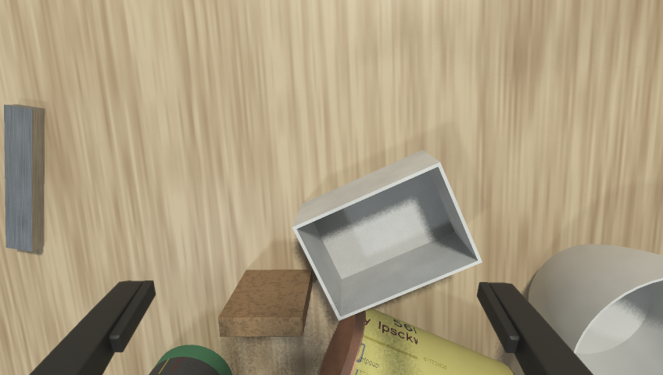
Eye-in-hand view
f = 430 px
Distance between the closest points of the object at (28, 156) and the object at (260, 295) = 143 millimeters
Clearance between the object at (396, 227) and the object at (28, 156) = 175 millimeters
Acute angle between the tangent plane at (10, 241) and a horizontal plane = 0 degrees
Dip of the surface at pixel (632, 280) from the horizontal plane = 88 degrees
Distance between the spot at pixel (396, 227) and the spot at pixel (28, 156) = 242 millimeters
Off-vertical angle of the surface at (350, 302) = 0 degrees
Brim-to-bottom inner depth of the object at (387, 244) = 52 millimeters
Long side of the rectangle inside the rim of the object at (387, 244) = 83 millimeters
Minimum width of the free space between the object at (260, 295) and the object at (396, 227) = 14 millimeters
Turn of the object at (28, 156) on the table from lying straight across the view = 82 degrees
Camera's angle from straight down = 12 degrees
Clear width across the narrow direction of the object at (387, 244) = 57 millimeters
